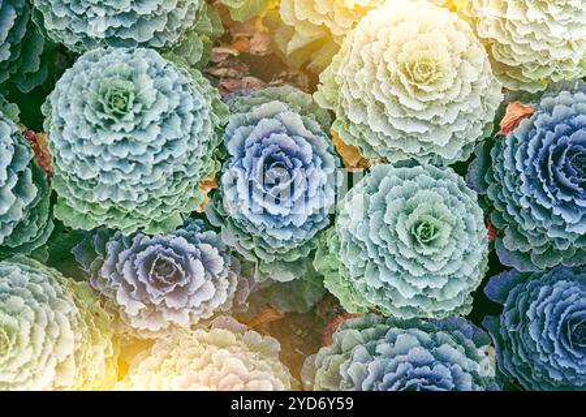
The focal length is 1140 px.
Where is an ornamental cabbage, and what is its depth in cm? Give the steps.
Position in the image: (404, 356)
Edge pixels: (305, 364), (492, 353)
Size in the image = sqrt((492 - 305)^2 + (364 - 353)^2) = 187 px
Real size ≈ 29.1 cm
Depth = focal length * real size / size in the image = 1140 * 29.1 / 187 = 177.4 cm
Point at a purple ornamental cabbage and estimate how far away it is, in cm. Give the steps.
Position in the image: (163, 276)
Edge pixels: (82, 267), (245, 283)
Size in the image = sqrt((245 - 82)^2 + (283 - 267)^2) = 164 px
Real size ≈ 26.5 cm
Depth = focal length * real size / size in the image = 1140 * 26.5 / 164 = 184.2 cm
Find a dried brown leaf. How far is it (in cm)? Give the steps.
Position in the image: (515, 116)
Edge pixels: (499, 133), (526, 104)
Size in the image = sqrt((526 - 499)^2 + (133 - 104)^2) = 40 px
Real size ≈ 6.4 cm
Depth = focal length * real size / size in the image = 1140 * 6.4 / 40 = 182.4 cm
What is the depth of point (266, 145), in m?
1.77
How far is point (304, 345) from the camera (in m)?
2.07
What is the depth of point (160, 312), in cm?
185.6
